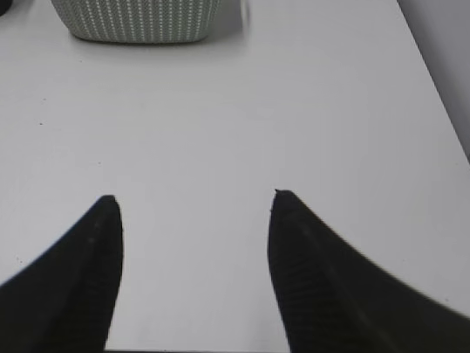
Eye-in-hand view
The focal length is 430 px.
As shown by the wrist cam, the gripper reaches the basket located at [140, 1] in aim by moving up.
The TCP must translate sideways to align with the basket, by 5.3cm left.
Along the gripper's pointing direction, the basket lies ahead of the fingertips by 36.5cm.
